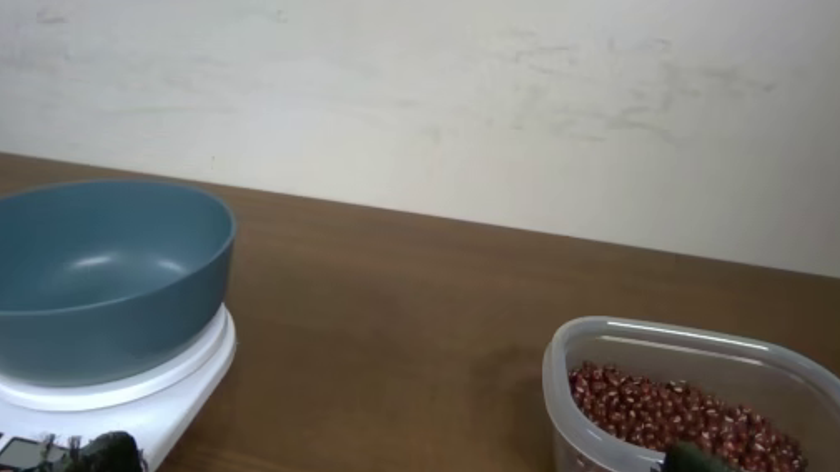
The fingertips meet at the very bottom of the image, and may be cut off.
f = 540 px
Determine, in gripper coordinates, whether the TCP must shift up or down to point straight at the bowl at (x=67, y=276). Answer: Down.
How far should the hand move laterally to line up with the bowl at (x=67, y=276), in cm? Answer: Left by 23.4 cm.
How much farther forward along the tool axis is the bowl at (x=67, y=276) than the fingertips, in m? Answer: About 0.260 m.
